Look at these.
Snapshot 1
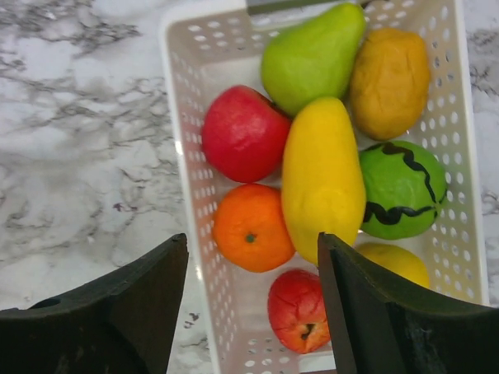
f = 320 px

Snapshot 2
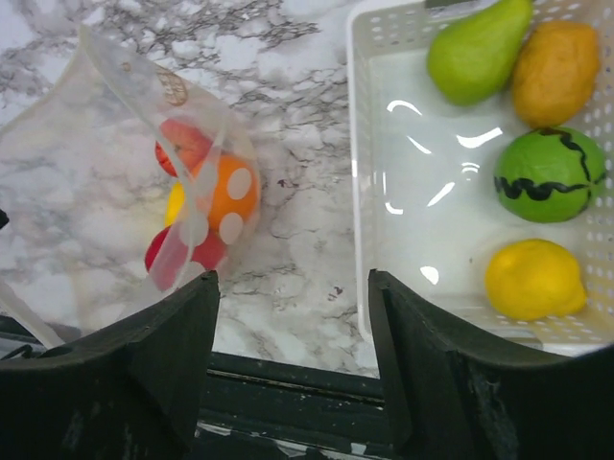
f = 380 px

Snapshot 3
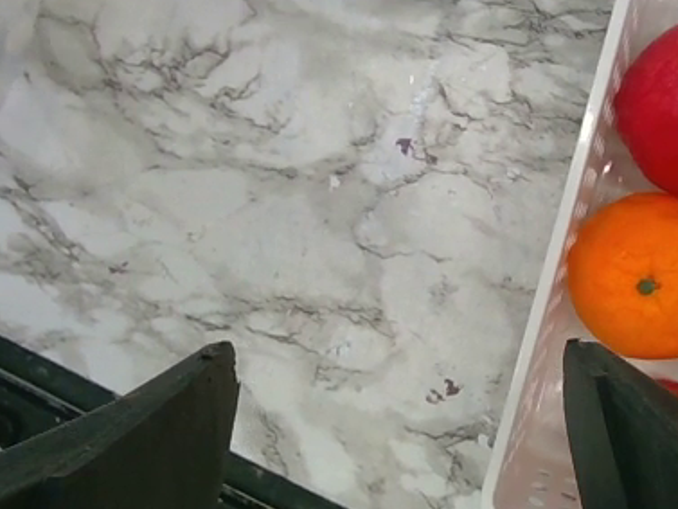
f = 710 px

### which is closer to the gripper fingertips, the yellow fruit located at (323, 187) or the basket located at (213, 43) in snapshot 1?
the yellow fruit

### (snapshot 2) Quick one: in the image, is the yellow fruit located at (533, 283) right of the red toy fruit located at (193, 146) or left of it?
right

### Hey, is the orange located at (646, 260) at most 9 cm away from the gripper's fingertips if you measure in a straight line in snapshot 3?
nope

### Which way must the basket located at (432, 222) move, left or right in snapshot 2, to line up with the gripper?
left

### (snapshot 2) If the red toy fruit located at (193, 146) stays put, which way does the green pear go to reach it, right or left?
left

